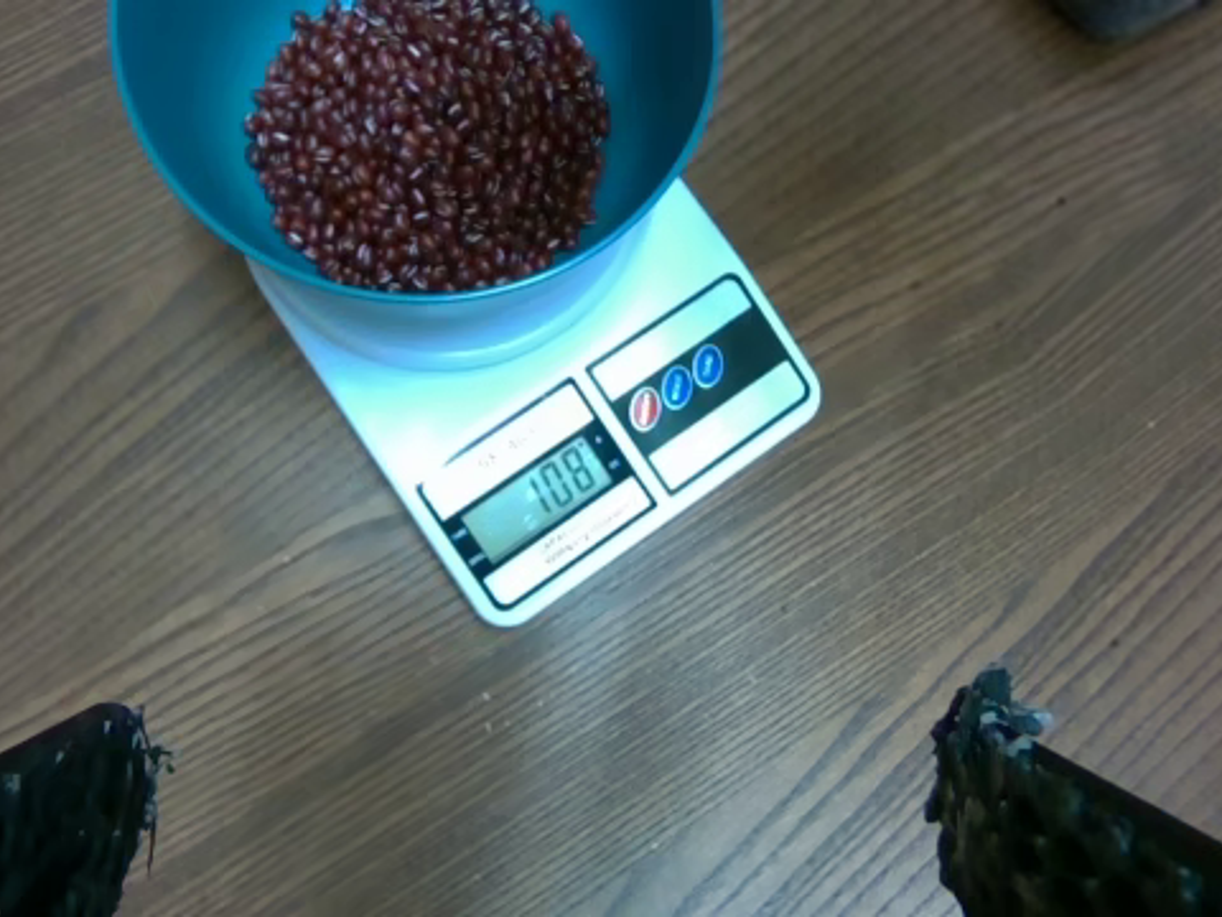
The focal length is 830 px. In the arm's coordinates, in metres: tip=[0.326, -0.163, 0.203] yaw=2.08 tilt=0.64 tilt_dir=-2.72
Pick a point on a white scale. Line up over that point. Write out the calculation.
White scale: pixel (553, 411)
Where the gripper would land: (510, 658)
Gap right in the picture ≈ 0.014 m
Gap up in the picture ≈ 0.086 m
Picture right, in the arm's axes = (cos(yaw), sin(yaw)) = (cos(2.08), sin(2.08)) = (-0.487, 0.873)
Picture up, in the arm's axes = (-sin(yaw), cos(yaw)) = (-0.873, -0.487)
Move = gap right × picture right + gap up × picture up = 0.014 × (-0.487, 0.873) + 0.086 × (-0.873, -0.487) = (-0.082, -0.030) m
New position = tip + move = (0.326, -0.163) + (-0.082, -0.030) = (0.244, -0.193) m
Length of the move = √((-0.082)² + (-0.030)²) = 0.087 m
Lined up before moving (within 0.02 m)? 0.087 ≥ 0.02, so no
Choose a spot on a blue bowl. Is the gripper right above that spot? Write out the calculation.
Blue bowl: pixel (197, 47)
Where the gripper would land: (510, 658)
Gap right in the picture ≈ -0.102 m
Gap up in the picture ≈ 0.185 m
Picture right, in the arm's axes = (cos(yaw), sin(yaw)) = (cos(2.08), sin(2.08)) = (-0.487, 0.873)
Picture up, in the arm's axes = (-sin(yaw), cos(yaw)) = (-0.873, -0.487)
Move = gap right × picture right + gap up × picture up = -0.102 × (-0.487, 0.873) + 0.185 × (-0.873, -0.487) = (-0.112, -0.179) m
New position = tip + move = (0.326, -0.163) + (-0.112, -0.179) = (0.214, -0.342) m
Length of the move = √((-0.112)² + (-0.179)²) = 0.211 m
Lined up (within 0.02 m)? 0.211 ≥ 0.02, so no
